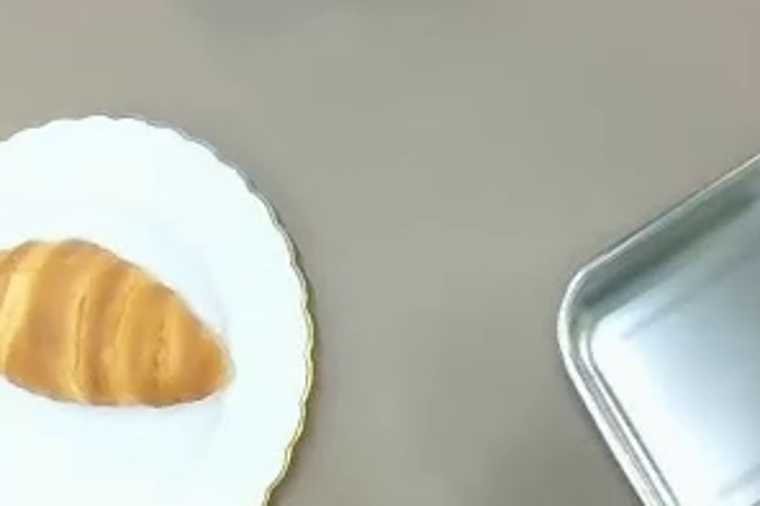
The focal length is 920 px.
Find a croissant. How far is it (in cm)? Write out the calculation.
Pixel: (70, 322)
Endpoints: (78, 240), (78, 401)
Apparent size = 401 − 240 = 161 px
Actual size ≈ 7.0 cm
Distance = focal length × actual size / apparent size = 920 × 7.0 / 161 = 40.0 cm
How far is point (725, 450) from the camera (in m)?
0.349
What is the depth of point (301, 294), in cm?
38.4
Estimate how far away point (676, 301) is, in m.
0.364
